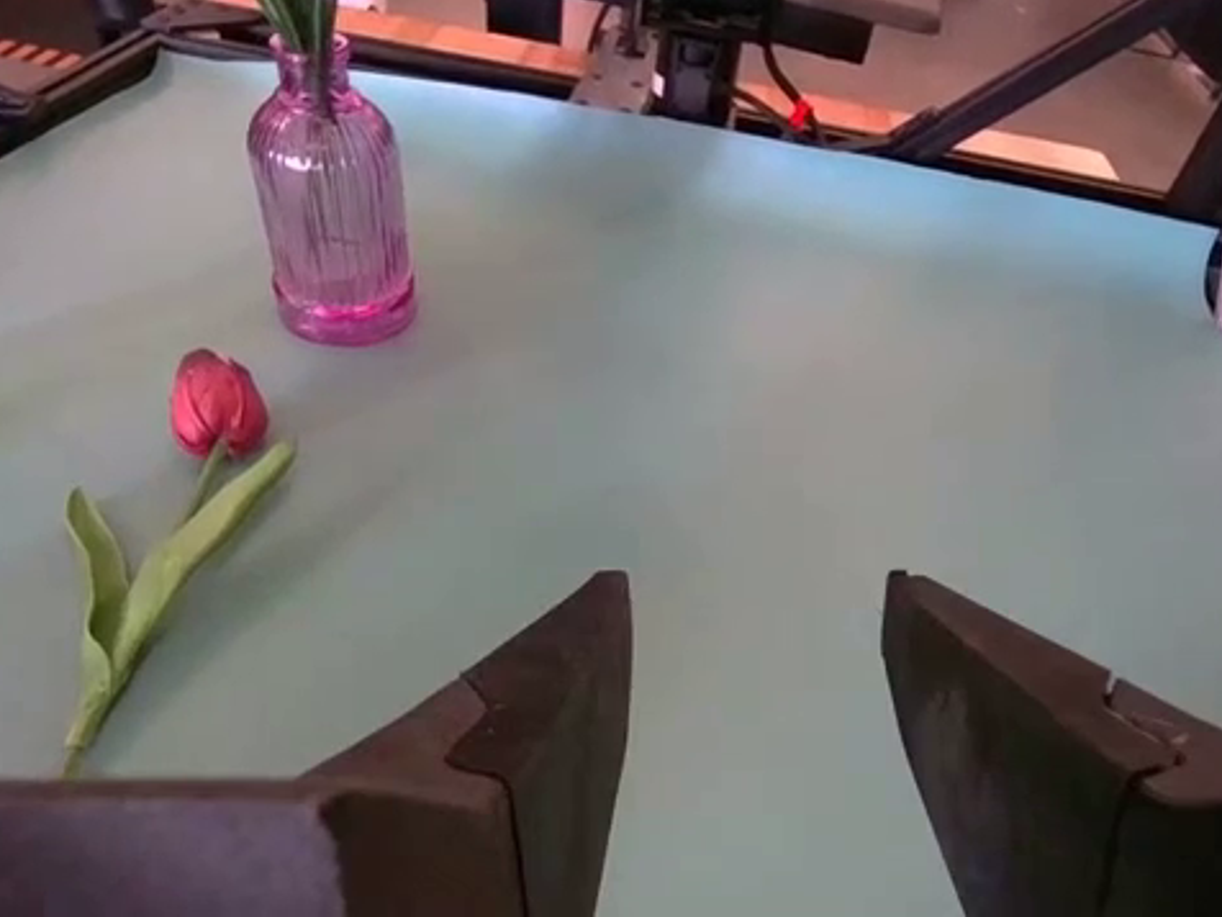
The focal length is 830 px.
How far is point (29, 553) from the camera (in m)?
0.291
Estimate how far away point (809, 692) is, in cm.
29.9
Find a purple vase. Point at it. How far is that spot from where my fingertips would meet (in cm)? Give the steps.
Where the fingertips would meet: at (764, 608), depth ≈ 11.0 cm
Purple vase: at (324, 155), depth ≈ 33.3 cm
Ahead = object depth - fingertip depth = 33.3 - 11.0 = 22.3 cm
Right of the fingertips ≈ -15.6 cm
Down from the fingertips ≈ -14.3 cm
Total distance = √(ahead² + right² + down²) = √(22.3² + (-15.6)² + (-14.3)²) = 30.7 cm
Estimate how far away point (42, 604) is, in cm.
27.8
